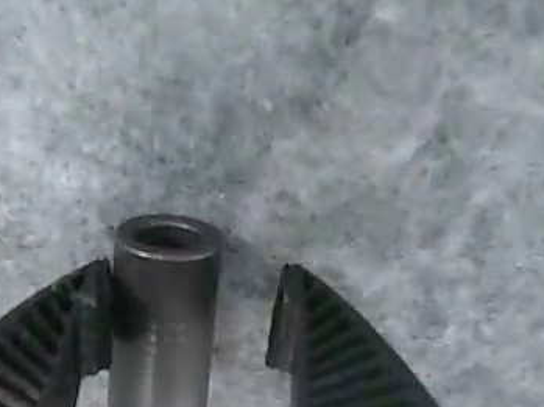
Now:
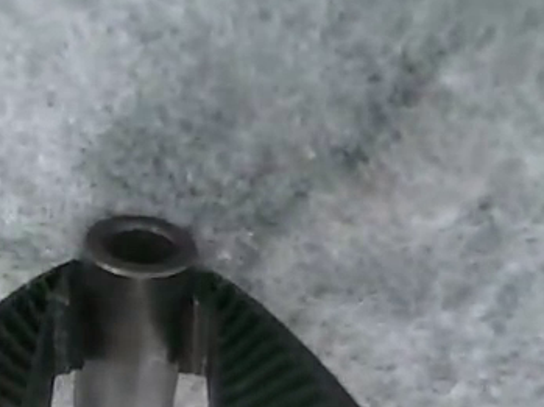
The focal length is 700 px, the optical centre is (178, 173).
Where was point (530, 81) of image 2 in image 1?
[461, 8]
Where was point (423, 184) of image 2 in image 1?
[379, 123]
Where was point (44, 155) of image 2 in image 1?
[16, 139]
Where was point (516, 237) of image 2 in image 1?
[478, 166]
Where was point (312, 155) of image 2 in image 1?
[269, 107]
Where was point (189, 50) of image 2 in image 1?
[140, 20]
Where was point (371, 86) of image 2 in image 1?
[315, 32]
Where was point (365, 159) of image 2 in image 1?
[319, 102]
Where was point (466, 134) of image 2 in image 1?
[411, 69]
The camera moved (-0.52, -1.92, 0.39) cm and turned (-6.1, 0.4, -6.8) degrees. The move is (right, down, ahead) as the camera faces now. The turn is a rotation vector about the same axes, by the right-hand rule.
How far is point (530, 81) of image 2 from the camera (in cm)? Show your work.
In image 1: (461, 8)
Lens distortion: small
Corrected for the turn = (461, 8) rotated by (6.1, -0.4, 6.8) degrees = (486, -36)
Disparity in y = -36 - 81 = -117 px
Pixels from centre = -36 - 173 = -209 px
Depth = (focal length · move down - pixels from centre · move ahead) / disparity = (700 · (-1.92) - (-209) · 0.39) / (-117) = (-1344 - (-81.51)) / (-117) = -1262.49 / (-117) = 10.8 cm
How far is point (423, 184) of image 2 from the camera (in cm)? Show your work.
In image 1: (379, 123)
Lens distortion: small
Corrected for the turn = (379, 123) rotated by (6.1, -0.4, 6.8) degrees = (385, 72)
Disparity in y = 72 - 184 = -112 px
Pixels from centre = 72 - 173 = -101 px
Depth = (focal length · move down - pixels from centre · move ahead) / disparity = (700 · (-1.92) - (-101) · 0.39) / (-112) = (-1344 - (-39.39)) / (-112) = -1304.61 / (-112) = 11.6 cm
